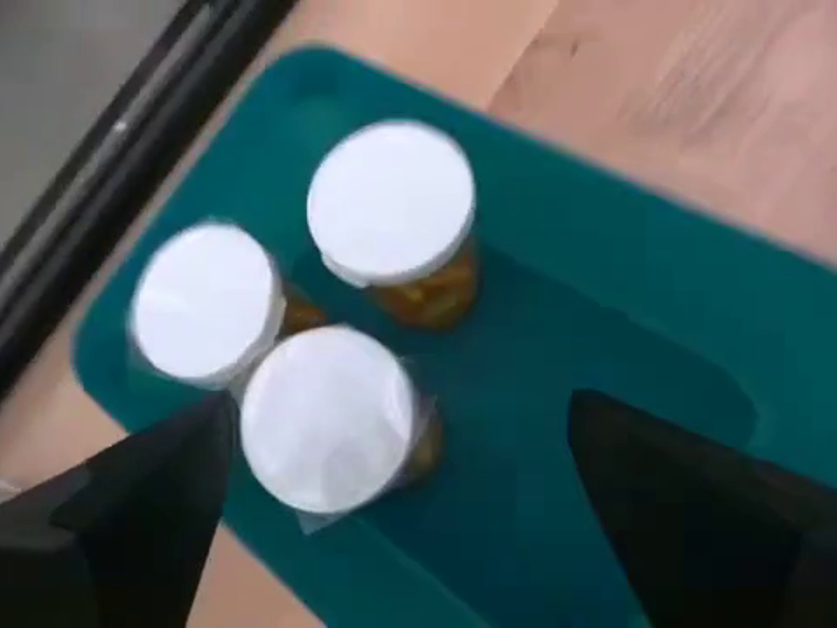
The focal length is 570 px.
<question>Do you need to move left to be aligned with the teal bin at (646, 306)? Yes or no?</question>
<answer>no</answer>
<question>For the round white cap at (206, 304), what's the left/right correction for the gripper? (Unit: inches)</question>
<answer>2.0 inches to the left</answer>
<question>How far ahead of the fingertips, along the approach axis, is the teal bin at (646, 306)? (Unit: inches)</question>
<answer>2.8 inches</answer>
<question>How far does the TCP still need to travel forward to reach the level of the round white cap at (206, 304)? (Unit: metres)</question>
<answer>0.048 metres</answer>
